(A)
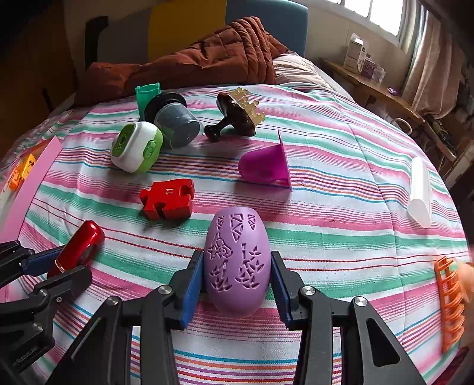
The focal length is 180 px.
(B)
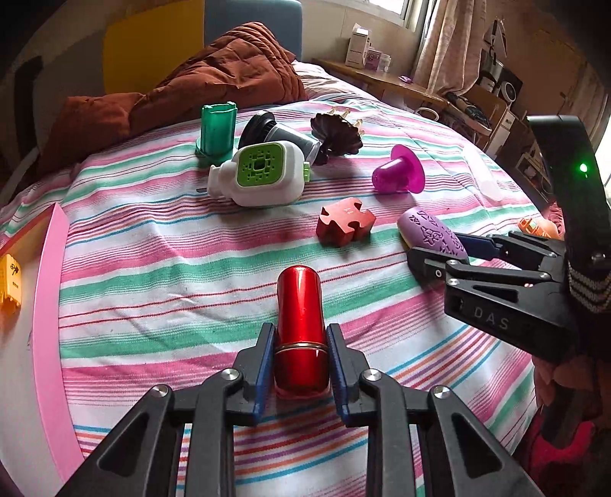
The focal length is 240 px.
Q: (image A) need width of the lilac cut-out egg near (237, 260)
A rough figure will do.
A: Roughly 4 centimetres.
